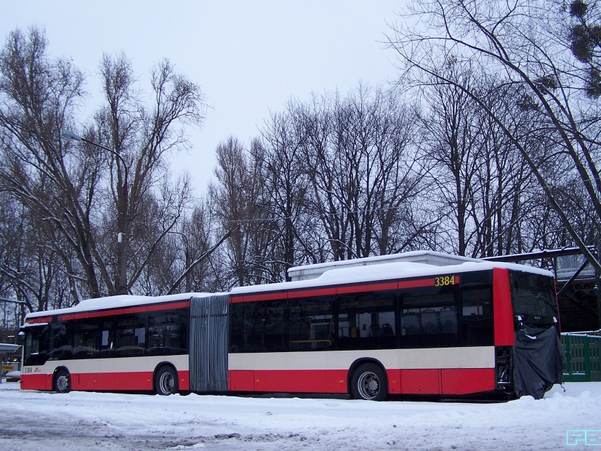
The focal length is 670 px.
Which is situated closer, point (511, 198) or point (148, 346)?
point (148, 346)

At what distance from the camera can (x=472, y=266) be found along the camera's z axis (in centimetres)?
1464

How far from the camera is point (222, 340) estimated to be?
1935cm

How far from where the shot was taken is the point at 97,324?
22.4 metres

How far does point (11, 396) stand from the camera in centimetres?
2091

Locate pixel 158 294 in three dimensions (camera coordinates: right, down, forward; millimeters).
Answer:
(-10913, 5288, 51416)

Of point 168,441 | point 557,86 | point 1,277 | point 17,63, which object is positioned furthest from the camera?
point 1,277

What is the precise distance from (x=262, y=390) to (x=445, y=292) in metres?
6.01

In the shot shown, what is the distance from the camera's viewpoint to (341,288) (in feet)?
55.7

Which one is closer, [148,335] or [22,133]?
[148,335]

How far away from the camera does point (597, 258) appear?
89.6ft

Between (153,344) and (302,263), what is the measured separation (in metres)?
15.8

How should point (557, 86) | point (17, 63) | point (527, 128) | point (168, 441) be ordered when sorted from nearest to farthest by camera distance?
point (168, 441)
point (557, 86)
point (527, 128)
point (17, 63)

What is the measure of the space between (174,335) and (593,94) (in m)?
13.9

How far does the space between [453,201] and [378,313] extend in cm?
1639

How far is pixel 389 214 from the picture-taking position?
3355cm

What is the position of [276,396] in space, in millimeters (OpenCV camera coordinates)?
(-706, 5016, 19669)

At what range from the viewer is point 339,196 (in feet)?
119

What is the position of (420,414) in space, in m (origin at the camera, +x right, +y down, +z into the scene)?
(2.07, 3.25, 11.53)

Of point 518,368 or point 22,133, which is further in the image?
point 22,133

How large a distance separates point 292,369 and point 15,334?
53.8m

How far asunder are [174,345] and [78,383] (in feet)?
15.0

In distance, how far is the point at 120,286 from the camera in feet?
88.0
